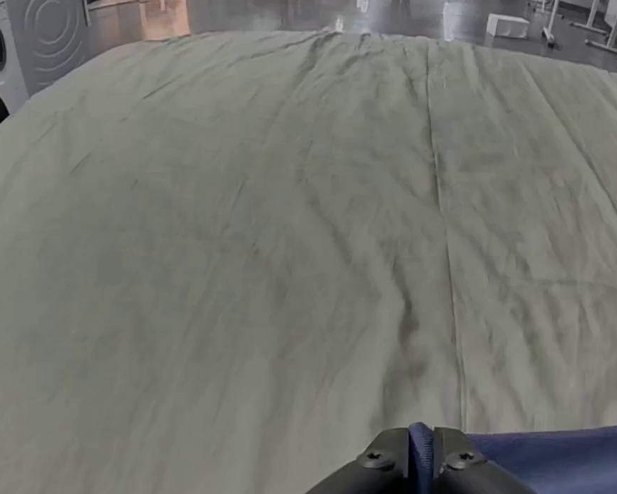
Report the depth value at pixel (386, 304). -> 12 inches
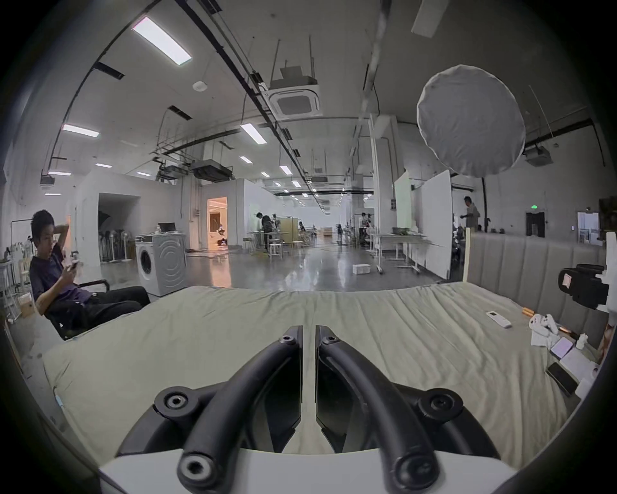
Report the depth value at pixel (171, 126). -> 172 inches
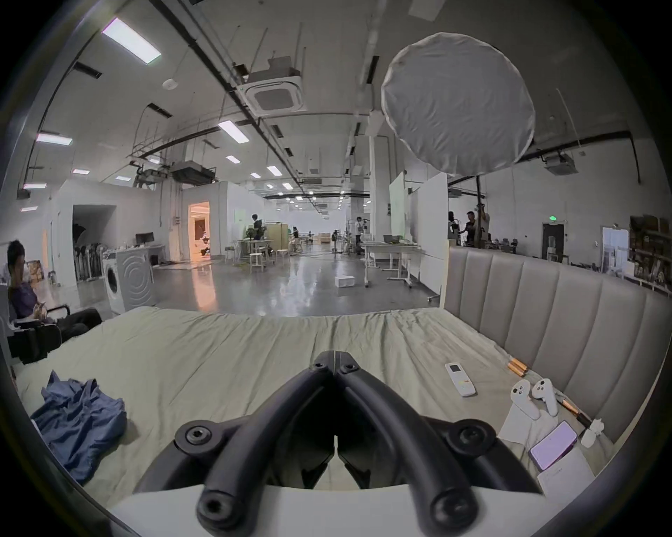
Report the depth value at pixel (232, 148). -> 229 inches
